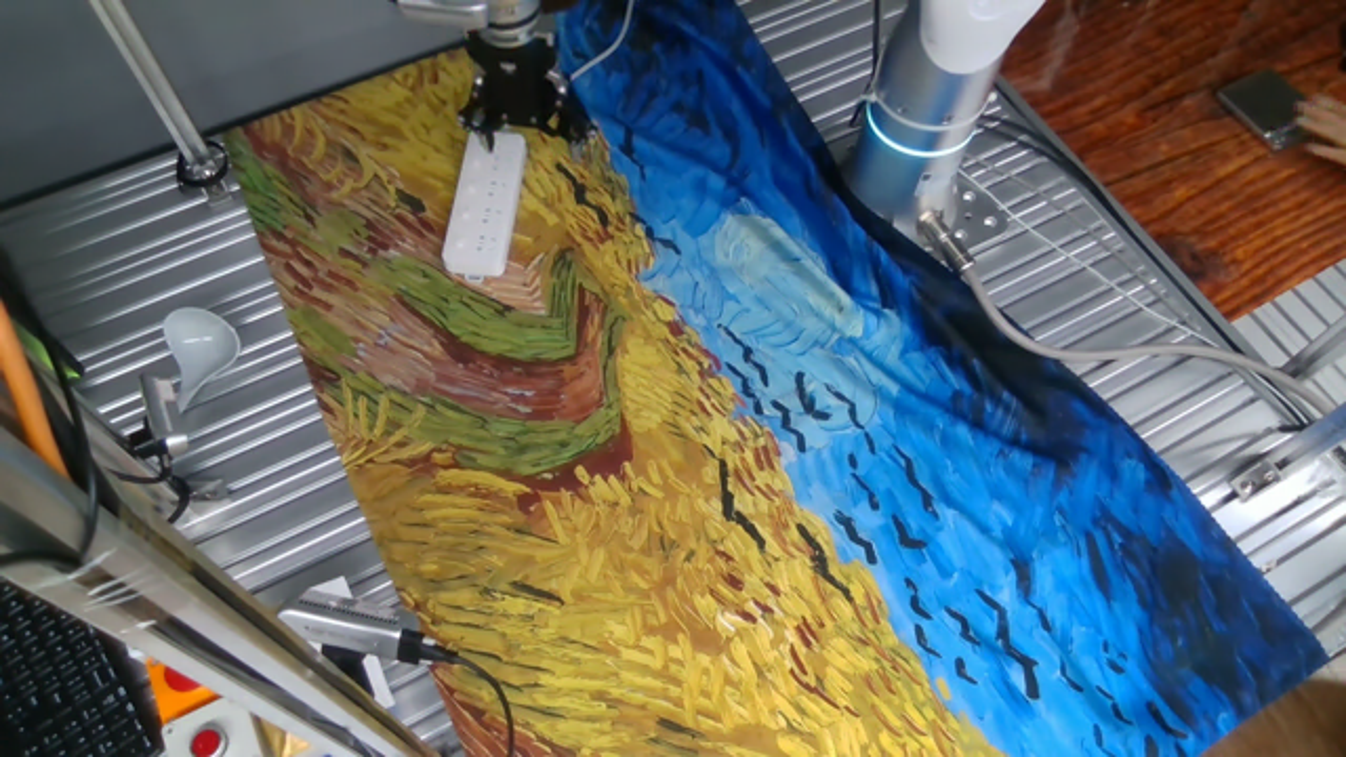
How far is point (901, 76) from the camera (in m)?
1.01
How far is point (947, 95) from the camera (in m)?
1.00
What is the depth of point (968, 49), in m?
0.95
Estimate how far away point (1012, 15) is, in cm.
91.0
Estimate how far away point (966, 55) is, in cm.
95.4
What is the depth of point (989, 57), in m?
0.96
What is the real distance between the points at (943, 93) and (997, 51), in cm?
6.6
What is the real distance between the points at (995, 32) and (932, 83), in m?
0.08
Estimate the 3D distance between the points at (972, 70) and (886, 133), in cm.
13.1
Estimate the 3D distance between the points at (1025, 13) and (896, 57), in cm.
13.8
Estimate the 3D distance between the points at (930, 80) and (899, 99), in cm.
5.0
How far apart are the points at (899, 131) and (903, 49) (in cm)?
10.0
